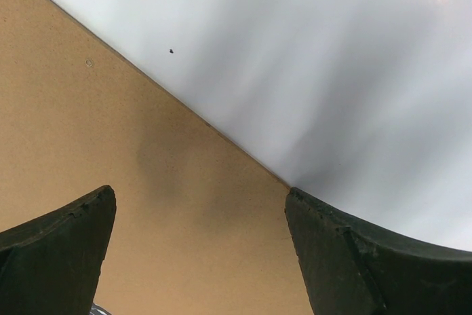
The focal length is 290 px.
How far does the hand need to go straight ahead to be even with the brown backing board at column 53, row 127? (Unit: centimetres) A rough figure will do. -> 5 centimetres more.
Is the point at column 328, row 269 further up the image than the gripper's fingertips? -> No.
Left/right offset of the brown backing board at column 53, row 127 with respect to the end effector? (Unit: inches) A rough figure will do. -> Should be 4 inches left.
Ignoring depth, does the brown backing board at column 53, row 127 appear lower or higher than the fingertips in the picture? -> The brown backing board at column 53, row 127 is higher in the picture.
